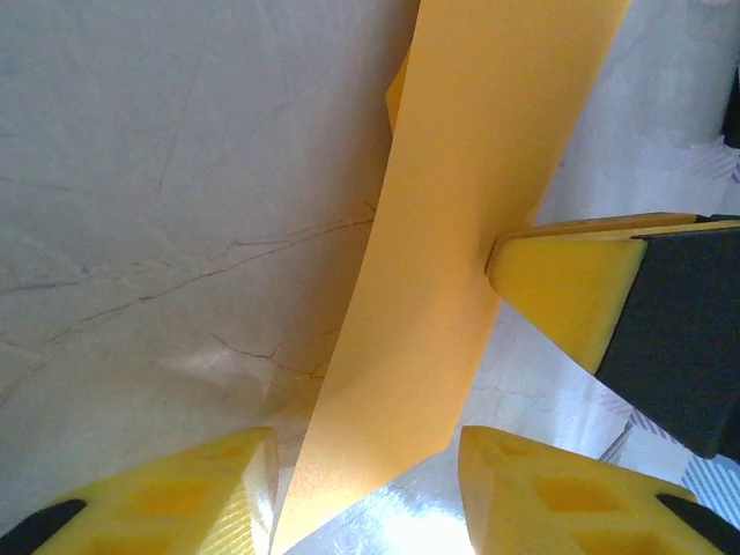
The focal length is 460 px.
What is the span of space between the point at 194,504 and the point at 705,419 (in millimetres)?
111

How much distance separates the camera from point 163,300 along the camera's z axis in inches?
2.91

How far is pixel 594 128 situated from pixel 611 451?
0.526 meters

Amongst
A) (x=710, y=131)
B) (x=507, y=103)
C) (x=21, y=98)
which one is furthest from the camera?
(x=710, y=131)

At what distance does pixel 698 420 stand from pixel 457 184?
0.080 metres

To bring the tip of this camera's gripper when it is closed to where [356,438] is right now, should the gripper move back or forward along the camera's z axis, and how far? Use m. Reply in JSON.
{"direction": "forward", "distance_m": 0.034}

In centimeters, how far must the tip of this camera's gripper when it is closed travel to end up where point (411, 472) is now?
8.1

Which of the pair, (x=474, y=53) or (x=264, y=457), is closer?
(x=264, y=457)

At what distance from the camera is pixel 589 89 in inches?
6.32

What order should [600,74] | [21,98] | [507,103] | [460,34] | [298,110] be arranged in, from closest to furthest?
[21,98] < [298,110] < [460,34] < [507,103] < [600,74]

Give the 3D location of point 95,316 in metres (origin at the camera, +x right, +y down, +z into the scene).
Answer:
(-0.040, 0.006, 0.067)

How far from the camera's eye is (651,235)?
10.6 centimetres

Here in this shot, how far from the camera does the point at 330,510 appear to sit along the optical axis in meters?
0.131

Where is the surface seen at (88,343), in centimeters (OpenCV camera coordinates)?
(-4.1, 1.0, 6.8)

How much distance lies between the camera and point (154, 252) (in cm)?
7.0

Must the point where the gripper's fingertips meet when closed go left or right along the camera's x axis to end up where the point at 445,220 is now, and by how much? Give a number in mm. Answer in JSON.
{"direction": "right", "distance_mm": 21}

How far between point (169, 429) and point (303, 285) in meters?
0.037

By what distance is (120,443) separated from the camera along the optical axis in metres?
0.077

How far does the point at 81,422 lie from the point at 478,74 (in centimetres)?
11.1

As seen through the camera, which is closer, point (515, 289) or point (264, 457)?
point (264, 457)

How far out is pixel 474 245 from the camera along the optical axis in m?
0.137

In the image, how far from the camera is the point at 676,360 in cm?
10.4

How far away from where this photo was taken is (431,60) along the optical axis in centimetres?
9.9

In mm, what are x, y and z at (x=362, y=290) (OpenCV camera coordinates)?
(0, 3, 109)

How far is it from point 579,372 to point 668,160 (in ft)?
0.475

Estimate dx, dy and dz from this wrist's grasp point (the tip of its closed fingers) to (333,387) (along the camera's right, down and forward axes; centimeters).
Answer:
(-0.8, -0.8, 2.0)

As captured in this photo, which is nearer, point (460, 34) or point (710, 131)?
point (460, 34)
